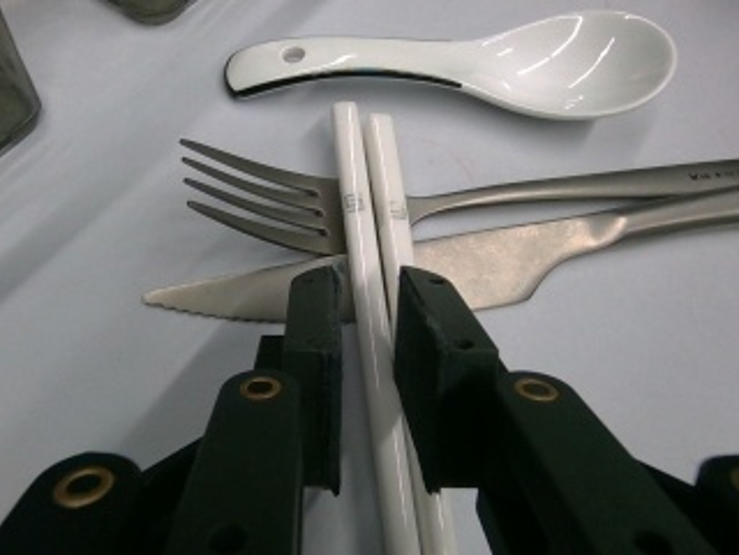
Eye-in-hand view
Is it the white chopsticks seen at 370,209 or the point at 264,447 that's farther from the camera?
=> I'd go with the white chopsticks seen at 370,209.
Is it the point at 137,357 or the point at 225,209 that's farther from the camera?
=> I'd go with the point at 225,209.
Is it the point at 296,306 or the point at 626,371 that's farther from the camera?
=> I'd go with the point at 626,371.
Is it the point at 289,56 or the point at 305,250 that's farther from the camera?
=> I'd go with the point at 289,56.
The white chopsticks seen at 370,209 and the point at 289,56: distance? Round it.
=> Roughly 2 inches in a straight line.
